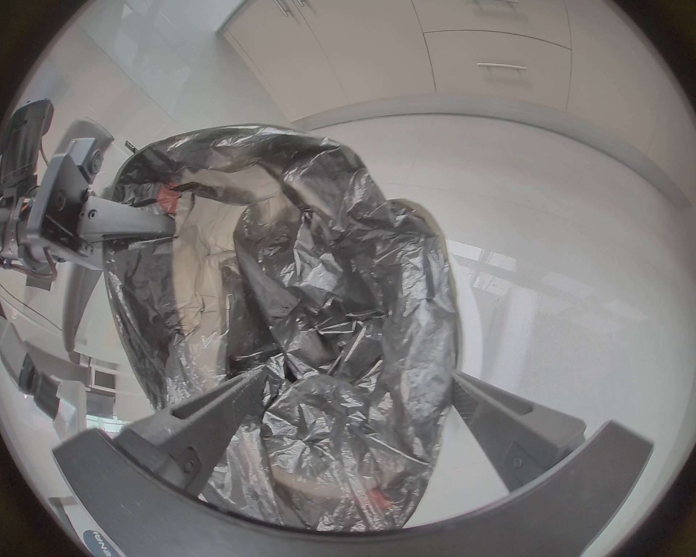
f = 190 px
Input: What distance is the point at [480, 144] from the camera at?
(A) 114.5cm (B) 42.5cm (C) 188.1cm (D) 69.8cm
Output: B
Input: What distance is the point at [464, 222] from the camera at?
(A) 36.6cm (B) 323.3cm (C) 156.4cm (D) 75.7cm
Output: A
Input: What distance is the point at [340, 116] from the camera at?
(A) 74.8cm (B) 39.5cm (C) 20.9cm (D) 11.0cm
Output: A
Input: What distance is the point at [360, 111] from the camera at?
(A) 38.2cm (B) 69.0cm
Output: B
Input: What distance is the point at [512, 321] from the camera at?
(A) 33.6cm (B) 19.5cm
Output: B
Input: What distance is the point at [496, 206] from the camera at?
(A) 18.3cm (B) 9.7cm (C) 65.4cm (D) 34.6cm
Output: D
